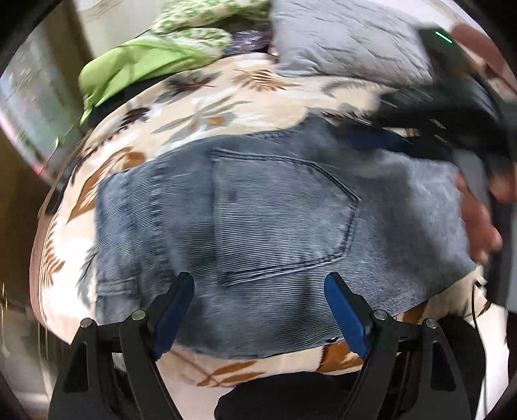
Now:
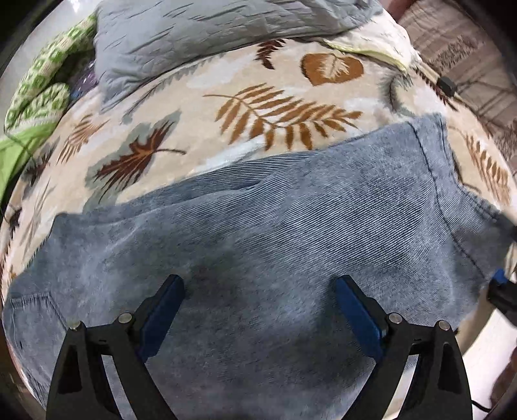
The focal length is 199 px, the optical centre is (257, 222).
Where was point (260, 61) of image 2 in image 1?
hidden
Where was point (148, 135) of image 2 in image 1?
[361, 114]
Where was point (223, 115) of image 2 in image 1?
hidden
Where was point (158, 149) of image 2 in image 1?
hidden
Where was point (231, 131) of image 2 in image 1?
hidden
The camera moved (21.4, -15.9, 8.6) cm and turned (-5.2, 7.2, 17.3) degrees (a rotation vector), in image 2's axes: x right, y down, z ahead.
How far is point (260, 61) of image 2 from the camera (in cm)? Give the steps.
Match in image 1: hidden, so can't triangulate
Depth ≈ 24.3 cm
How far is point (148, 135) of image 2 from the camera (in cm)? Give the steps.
Match in image 1: (361, 114)
Lens distortion: too large to triangulate
Depth ≈ 19.7 cm
